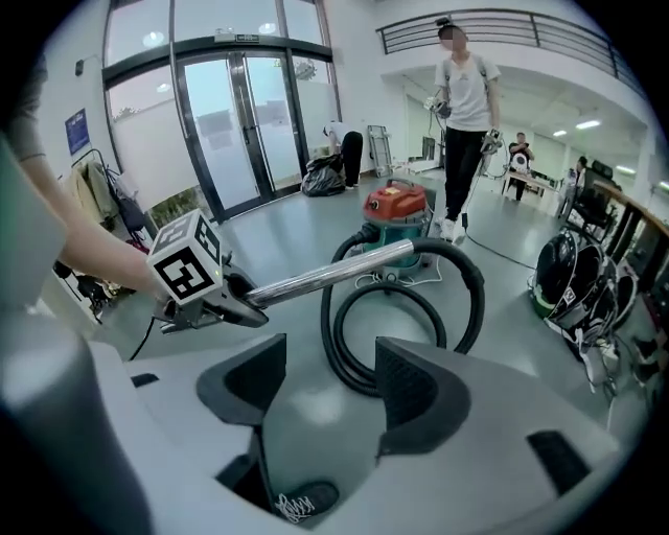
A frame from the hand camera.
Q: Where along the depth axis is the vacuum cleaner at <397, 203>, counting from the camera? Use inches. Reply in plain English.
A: The distance from the camera to the vacuum cleaner at <397, 203> is 22.8 inches.
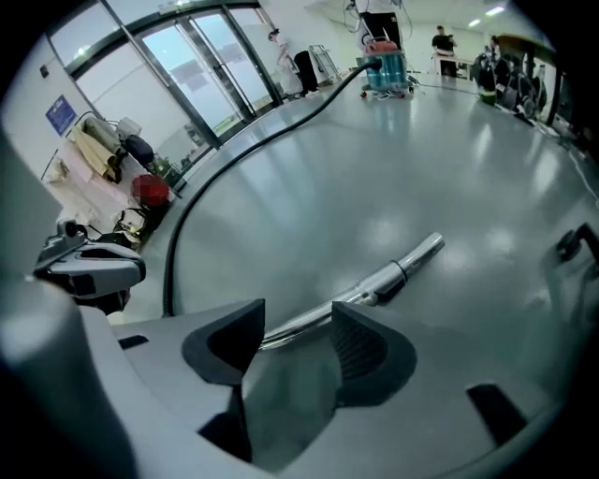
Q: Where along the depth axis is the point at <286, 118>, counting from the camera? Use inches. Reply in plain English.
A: The distance from the camera to the point at <286, 118> is 48.4 inches.
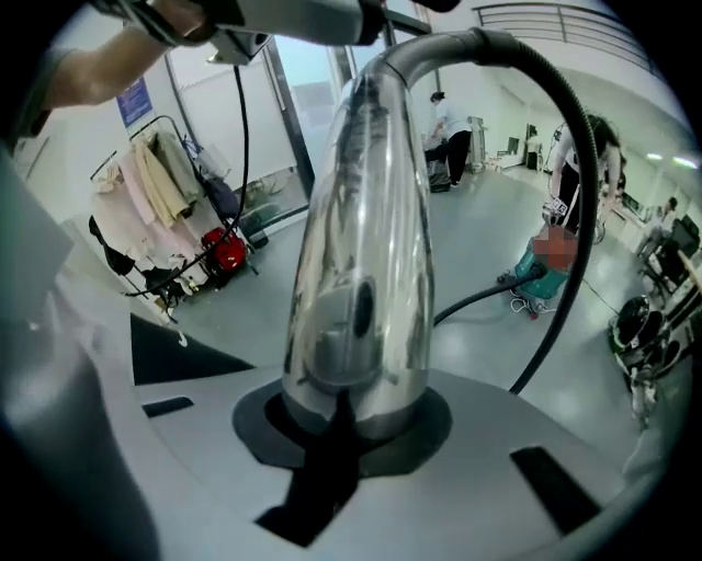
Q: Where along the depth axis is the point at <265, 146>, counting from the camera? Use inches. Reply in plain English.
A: The distance from the camera to the point at <265, 146> is 56.7 inches.
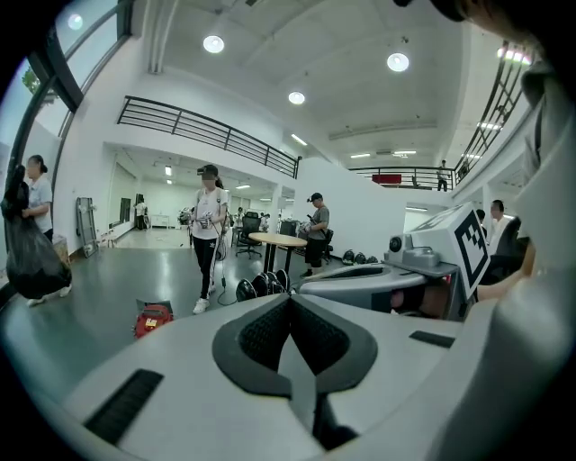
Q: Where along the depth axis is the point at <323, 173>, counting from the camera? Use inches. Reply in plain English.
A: The distance from the camera to the point at <323, 173> is 188.0 inches.
